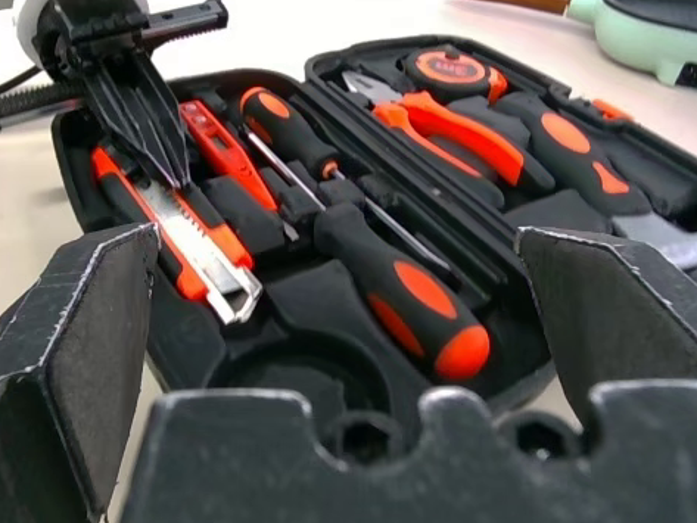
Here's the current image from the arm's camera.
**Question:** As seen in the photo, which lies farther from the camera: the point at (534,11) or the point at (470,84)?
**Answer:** the point at (534,11)

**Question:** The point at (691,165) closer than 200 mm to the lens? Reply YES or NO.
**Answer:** NO

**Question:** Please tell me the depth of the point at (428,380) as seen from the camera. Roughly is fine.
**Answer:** 200 mm

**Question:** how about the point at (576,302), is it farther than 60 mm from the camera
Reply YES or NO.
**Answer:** YES

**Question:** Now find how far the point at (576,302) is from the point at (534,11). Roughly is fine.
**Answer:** 567 mm

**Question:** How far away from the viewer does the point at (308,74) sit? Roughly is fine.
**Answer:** 346 mm

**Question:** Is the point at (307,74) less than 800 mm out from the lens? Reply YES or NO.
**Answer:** YES

